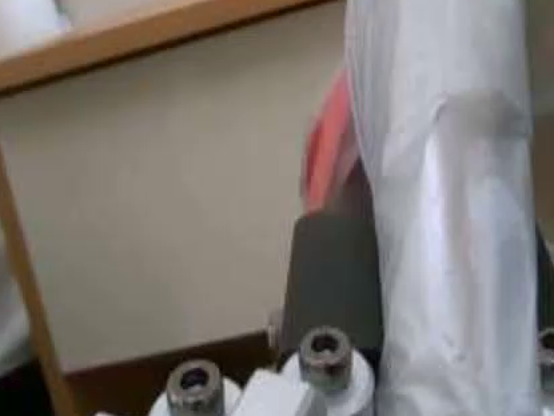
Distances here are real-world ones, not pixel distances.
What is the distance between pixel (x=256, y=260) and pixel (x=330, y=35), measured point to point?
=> 11.7cm
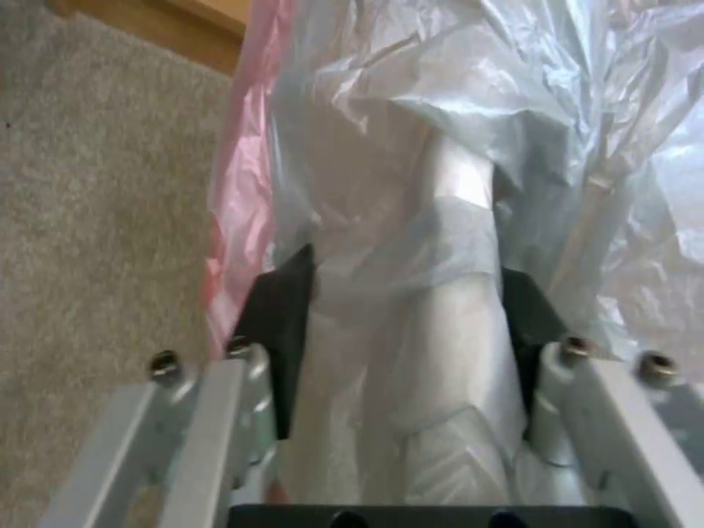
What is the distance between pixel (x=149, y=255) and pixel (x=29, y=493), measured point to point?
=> 15.9cm
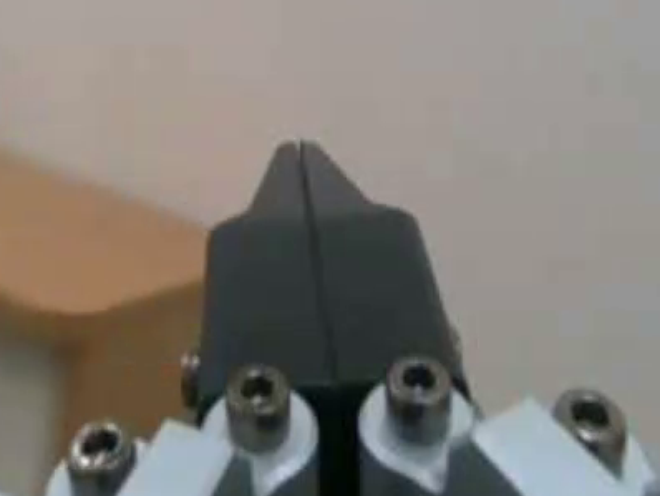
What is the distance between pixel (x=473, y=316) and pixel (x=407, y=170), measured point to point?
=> 10.8cm
